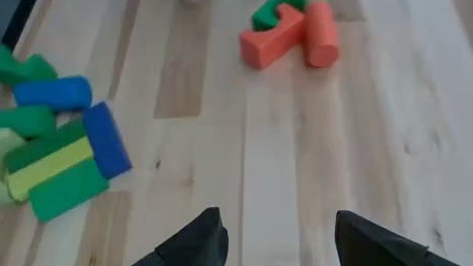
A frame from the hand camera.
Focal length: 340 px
Prompt: Which side of the image would the small blue block near (111,155) move toward on its way to the orange bar near (264,44), the left or the right?
Response: Right

Prompt: If the small blue block near (111,155) were slid to the orange bar near (264,44), which way would it move in the image, down or up?
Response: Up

Prompt: Is the small blue block near (111,155) too wide to grasp if the fingers open to 1.2cm?
Response: Yes

